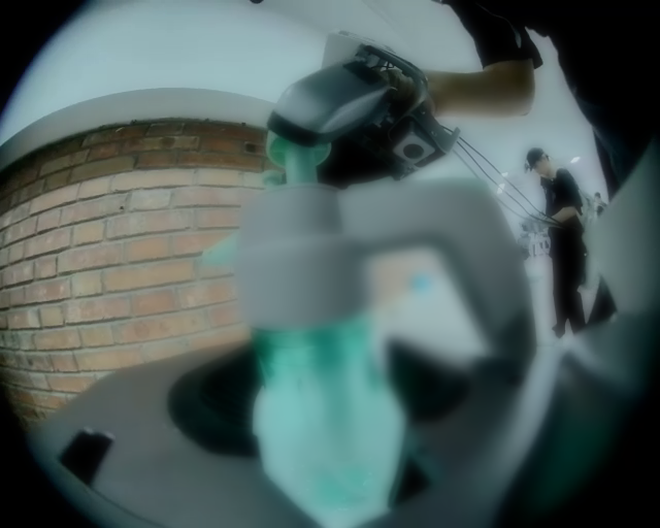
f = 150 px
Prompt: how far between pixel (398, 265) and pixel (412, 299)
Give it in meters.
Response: roughly 0.208m

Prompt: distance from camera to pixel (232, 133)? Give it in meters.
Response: roughly 0.343m

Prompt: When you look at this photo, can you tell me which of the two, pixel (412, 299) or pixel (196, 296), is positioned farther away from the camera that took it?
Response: pixel (412, 299)

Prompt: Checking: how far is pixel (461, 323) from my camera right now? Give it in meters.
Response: roughly 0.389m

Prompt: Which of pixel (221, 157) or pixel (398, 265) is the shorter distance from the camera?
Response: pixel (221, 157)

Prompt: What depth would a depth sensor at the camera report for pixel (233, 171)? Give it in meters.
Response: roughly 0.352m

